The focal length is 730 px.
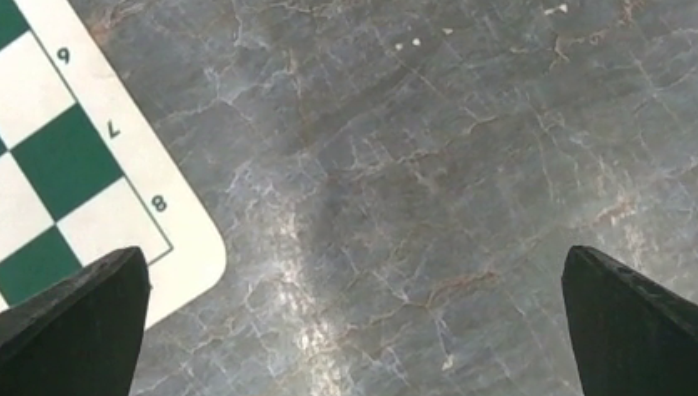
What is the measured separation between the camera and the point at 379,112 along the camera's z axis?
0.297 meters

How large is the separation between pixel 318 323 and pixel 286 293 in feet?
0.059

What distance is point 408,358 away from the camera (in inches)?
11.82

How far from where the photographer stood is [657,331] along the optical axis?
0.103 meters

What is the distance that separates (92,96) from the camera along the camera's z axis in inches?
11.99

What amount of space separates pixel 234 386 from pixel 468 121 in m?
0.147

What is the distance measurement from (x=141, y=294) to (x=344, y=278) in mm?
162

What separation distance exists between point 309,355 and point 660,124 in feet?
0.562

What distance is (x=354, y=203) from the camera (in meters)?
0.299

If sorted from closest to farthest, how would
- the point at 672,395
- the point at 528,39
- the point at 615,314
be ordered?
the point at 672,395
the point at 615,314
the point at 528,39

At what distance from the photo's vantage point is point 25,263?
310mm

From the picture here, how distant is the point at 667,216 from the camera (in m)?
0.289

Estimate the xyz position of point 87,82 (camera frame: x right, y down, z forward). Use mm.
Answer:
(-110, -49, 304)

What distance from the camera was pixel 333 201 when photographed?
30.0cm

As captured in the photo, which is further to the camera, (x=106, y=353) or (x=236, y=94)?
(x=236, y=94)

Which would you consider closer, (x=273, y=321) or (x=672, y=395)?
(x=672, y=395)

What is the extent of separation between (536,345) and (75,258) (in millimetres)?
195

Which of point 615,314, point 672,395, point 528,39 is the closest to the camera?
point 672,395

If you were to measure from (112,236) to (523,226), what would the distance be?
171mm

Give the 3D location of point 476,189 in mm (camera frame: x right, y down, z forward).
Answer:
(52, -4, 295)

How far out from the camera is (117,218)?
30.6 centimetres

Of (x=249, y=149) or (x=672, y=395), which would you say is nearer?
(x=672, y=395)

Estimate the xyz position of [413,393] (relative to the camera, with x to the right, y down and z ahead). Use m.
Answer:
(0.027, 0.081, 0.301)
